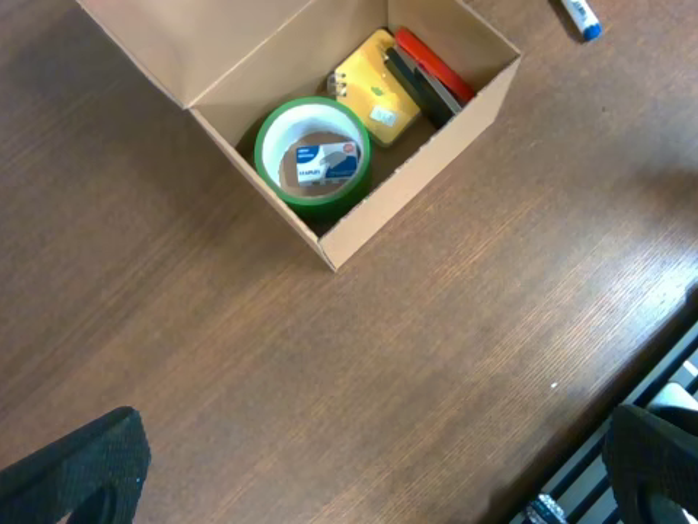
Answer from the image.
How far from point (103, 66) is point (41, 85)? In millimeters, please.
approx. 61 millimeters
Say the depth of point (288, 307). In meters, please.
approx. 0.398 meters
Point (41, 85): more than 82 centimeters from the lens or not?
no
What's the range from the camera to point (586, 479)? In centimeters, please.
approx. 33.5 centimeters
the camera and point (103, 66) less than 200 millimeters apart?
no
